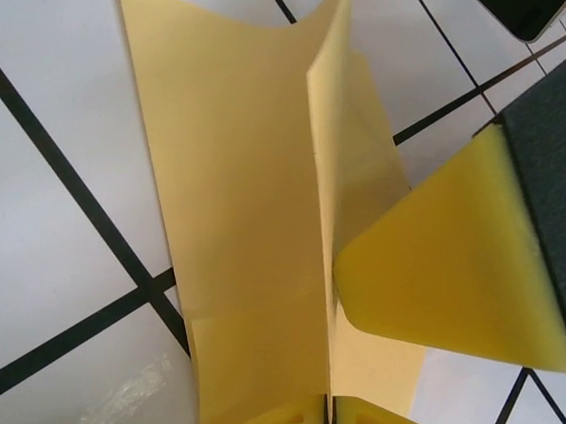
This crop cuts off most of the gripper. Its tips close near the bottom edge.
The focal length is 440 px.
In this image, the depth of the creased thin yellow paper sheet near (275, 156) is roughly 129 millimeters.
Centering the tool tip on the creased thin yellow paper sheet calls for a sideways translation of 16 millimeters left.
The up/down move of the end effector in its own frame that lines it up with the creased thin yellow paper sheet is 41 millimeters up.
